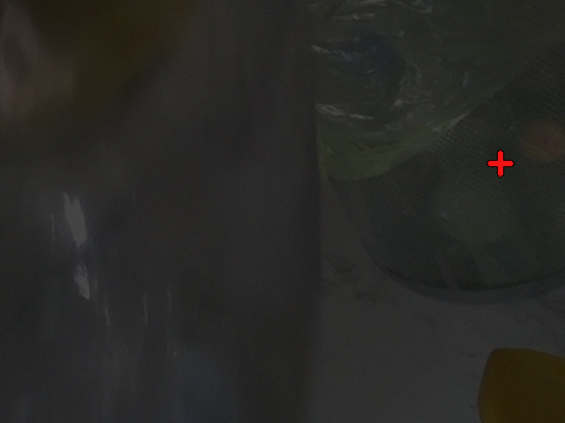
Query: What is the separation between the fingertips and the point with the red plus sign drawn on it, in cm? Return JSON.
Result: {"answer_cm": 32.2}
